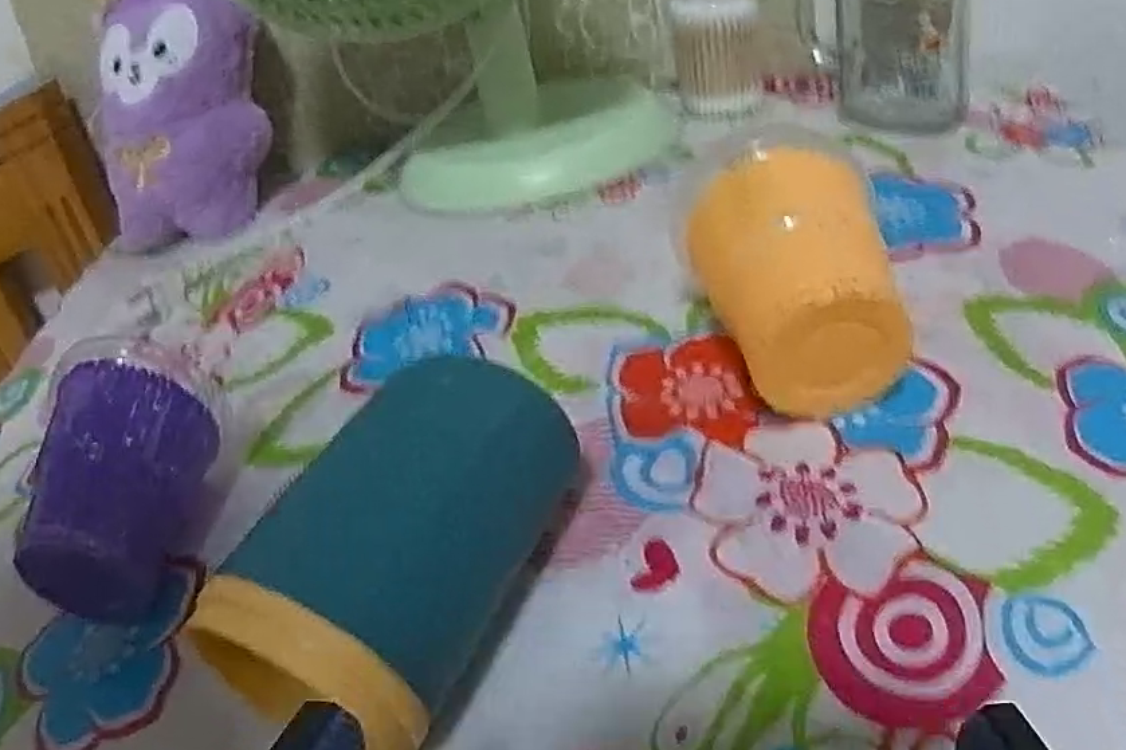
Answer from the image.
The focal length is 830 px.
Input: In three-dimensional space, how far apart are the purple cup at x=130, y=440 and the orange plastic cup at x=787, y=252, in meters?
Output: Roughly 0.223 meters
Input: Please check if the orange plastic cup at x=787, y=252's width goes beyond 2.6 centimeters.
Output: Yes
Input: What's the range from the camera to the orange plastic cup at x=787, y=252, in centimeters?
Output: Roughly 24.7 centimeters
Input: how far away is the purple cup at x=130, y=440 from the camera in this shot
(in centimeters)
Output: Roughly 23.5 centimeters
